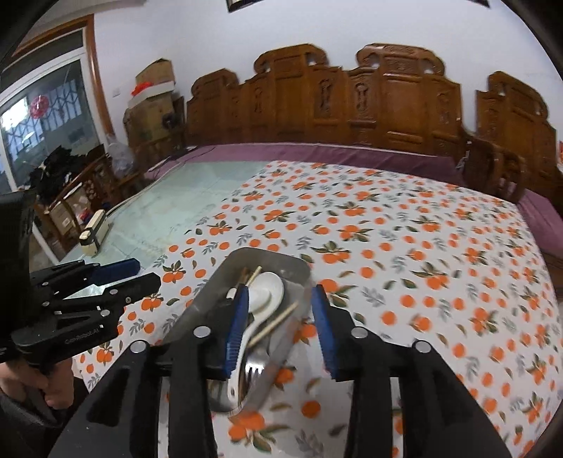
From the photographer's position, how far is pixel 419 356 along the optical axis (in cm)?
6.1

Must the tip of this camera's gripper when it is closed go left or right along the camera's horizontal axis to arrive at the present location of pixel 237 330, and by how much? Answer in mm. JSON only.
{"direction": "left", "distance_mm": 19}

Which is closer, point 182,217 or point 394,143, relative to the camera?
point 182,217

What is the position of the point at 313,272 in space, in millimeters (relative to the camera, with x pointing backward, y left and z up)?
(-325, -51, -53)

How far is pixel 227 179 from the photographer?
2.197ft

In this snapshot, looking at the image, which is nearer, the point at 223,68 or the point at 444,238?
the point at 444,238

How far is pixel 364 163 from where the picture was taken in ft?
2.922

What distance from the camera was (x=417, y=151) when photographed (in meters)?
0.940

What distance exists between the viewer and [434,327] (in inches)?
8.35

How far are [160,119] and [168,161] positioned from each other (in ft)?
1.626

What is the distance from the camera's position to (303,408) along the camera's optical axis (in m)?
0.177

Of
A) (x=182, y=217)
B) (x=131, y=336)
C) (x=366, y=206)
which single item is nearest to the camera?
(x=131, y=336)

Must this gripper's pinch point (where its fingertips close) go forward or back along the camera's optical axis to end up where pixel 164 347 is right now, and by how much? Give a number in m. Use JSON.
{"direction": "back", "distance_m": 0.065}

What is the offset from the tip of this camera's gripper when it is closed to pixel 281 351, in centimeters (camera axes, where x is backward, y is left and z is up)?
(-7.8, 0.0, -8.3)

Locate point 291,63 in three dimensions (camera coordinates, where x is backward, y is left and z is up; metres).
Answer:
(-1.048, -0.072, 1.103)

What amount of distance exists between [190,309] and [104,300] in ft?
0.463

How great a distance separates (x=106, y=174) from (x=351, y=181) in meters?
1.451

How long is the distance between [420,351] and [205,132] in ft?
6.434

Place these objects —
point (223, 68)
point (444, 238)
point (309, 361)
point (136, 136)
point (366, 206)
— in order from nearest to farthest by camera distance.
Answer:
1. point (309, 361)
2. point (444, 238)
3. point (366, 206)
4. point (223, 68)
5. point (136, 136)

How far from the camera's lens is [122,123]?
1.493 metres

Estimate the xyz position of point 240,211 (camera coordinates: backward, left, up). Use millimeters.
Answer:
(-498, 93, 62)

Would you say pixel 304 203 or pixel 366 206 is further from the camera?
pixel 304 203

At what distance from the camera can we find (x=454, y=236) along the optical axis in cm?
32.4

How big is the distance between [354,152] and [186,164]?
832 millimetres

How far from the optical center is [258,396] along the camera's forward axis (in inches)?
6.85

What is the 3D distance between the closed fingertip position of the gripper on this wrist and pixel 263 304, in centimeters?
14.8

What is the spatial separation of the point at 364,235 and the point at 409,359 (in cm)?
32.9
